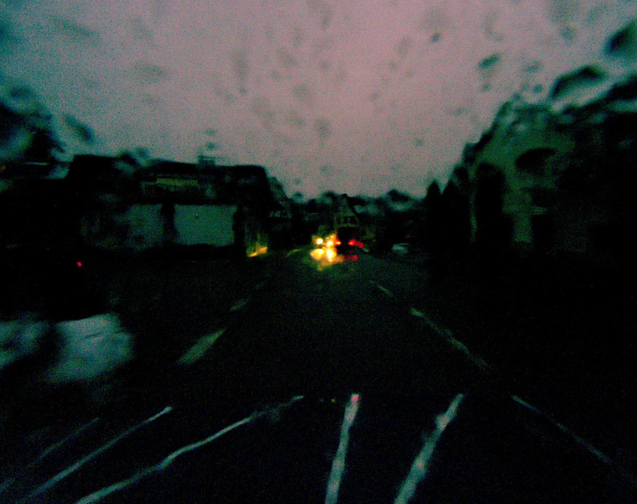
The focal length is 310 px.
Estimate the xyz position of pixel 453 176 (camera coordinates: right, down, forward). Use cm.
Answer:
(1854, -1029, 4006)

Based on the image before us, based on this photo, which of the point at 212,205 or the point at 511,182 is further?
the point at 212,205

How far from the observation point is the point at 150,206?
22099 millimetres

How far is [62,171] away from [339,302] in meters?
64.7

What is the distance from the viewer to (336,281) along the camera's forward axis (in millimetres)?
11560

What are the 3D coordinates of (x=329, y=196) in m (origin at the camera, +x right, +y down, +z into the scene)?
(2.40, -10.72, 60.40)

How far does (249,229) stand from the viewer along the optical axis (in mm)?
22098

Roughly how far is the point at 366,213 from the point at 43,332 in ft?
204

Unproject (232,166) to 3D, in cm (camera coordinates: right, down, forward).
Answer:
(-984, -1005, 3756)

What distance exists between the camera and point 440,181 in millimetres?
15000

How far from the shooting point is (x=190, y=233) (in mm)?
23102

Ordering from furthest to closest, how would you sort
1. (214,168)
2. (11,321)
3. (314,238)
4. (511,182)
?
1. (314,238)
2. (214,168)
3. (511,182)
4. (11,321)

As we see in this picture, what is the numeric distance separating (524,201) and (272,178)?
4063 cm

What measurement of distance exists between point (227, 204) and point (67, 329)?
18.1m

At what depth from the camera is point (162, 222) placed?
2244 centimetres

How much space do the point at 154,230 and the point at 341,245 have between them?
17.6 metres

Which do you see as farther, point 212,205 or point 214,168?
point 214,168

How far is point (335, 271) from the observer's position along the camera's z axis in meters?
15.0

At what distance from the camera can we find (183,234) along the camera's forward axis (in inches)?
905

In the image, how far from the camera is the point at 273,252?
3307 cm

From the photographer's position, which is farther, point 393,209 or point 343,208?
point 393,209

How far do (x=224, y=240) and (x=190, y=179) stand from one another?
12.5 metres

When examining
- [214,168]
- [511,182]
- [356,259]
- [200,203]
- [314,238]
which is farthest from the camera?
[314,238]
